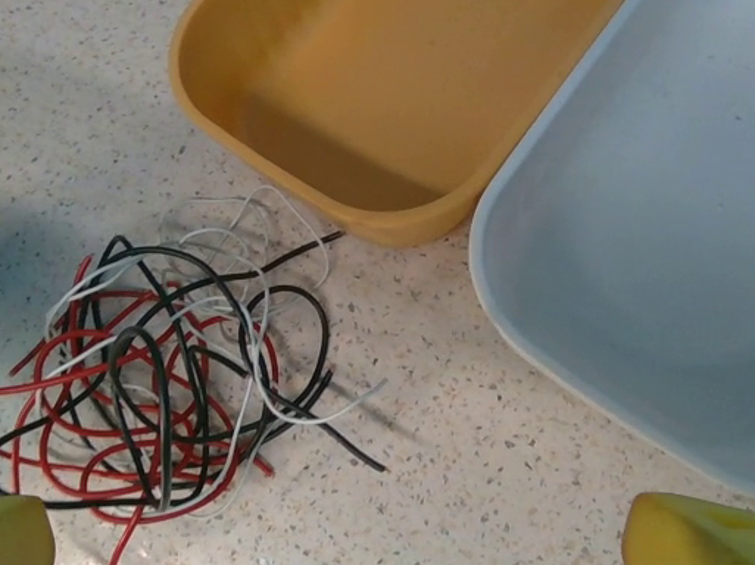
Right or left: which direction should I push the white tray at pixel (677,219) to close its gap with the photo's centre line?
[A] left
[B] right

[A] left

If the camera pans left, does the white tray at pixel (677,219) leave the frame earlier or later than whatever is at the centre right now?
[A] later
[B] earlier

[B] earlier

